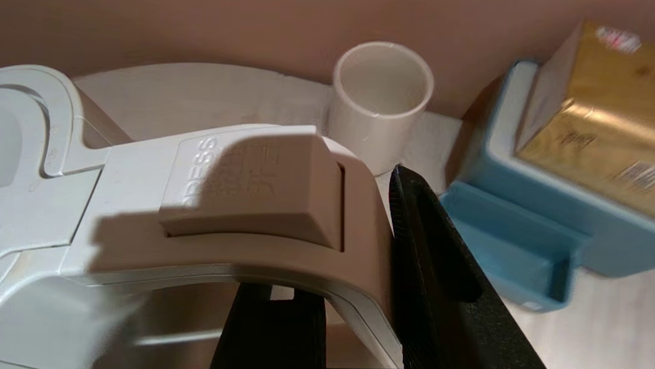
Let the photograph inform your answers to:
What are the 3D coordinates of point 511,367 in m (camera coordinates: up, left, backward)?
(-0.030, -0.030, -0.064)

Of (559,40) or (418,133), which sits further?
(418,133)

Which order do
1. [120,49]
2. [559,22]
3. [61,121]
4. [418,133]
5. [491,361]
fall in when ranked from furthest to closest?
[120,49]
[418,133]
[559,22]
[61,121]
[491,361]

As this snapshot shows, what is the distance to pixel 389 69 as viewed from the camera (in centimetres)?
32.3

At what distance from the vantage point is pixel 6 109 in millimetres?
93

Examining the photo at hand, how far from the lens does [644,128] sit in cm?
23.3

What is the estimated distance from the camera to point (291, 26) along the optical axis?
0.373 meters

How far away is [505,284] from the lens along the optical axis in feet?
1.013

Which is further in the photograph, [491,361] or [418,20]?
[418,20]

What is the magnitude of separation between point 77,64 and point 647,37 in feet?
1.966

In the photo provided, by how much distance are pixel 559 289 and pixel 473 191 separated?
4.07 inches

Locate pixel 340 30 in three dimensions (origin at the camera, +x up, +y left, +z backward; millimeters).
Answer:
(139, -11, -365)

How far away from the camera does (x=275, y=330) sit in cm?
7.4

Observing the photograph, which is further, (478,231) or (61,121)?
(478,231)

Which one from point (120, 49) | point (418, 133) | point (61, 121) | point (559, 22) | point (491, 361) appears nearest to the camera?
point (491, 361)

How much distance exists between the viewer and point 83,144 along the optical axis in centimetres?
8.1

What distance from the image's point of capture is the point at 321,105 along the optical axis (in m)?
0.410

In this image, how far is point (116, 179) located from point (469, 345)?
2.78 inches

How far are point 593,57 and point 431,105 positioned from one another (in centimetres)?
17.0

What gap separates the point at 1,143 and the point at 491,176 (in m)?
0.285

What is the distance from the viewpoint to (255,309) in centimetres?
7.9

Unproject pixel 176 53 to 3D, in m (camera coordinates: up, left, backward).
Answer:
(0.145, 0.168, -0.441)

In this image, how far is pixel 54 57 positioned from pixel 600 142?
591mm
